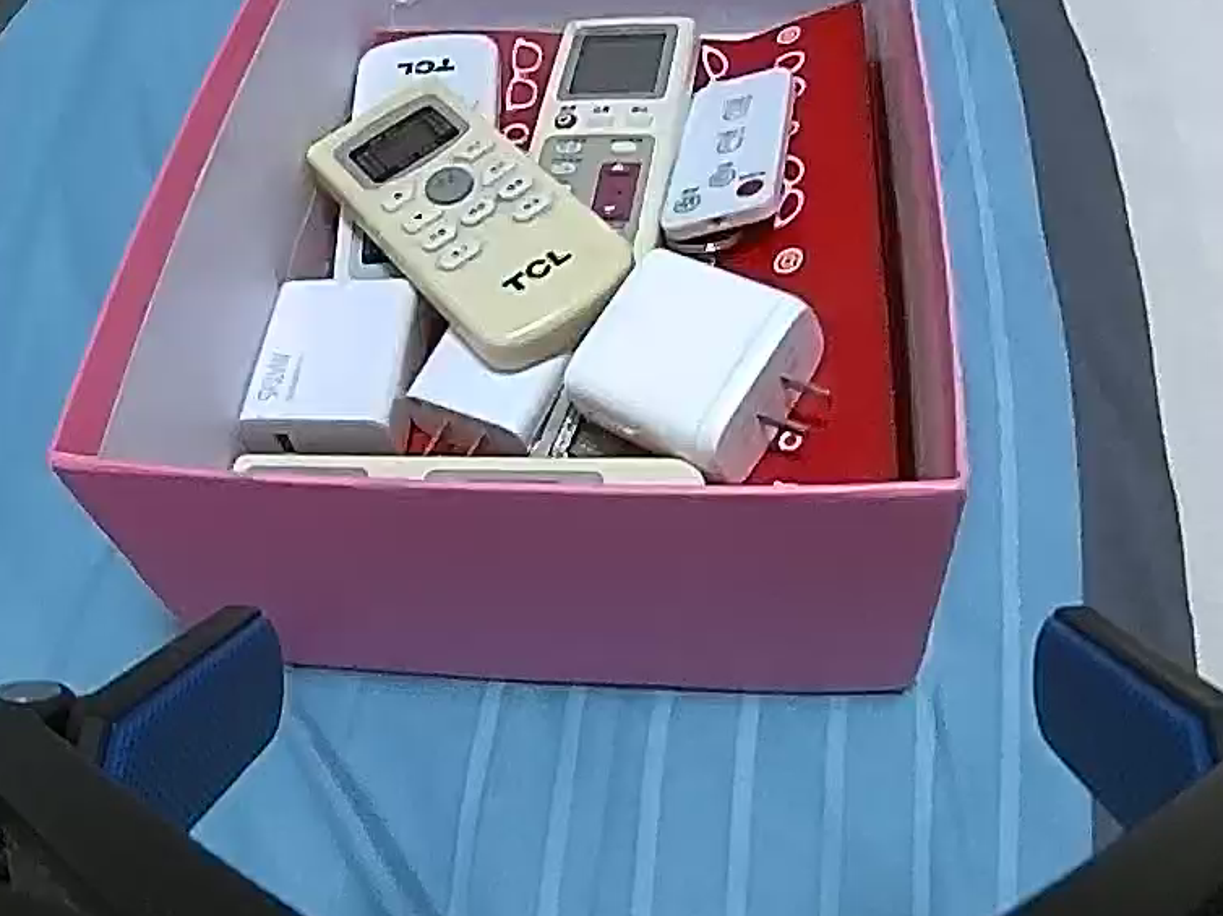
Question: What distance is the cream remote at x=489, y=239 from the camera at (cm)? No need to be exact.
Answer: 38

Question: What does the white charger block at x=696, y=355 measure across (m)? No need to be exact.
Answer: 0.06

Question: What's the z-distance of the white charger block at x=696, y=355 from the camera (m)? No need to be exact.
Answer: 0.34

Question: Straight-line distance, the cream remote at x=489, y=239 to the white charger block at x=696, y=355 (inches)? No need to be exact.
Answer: 3

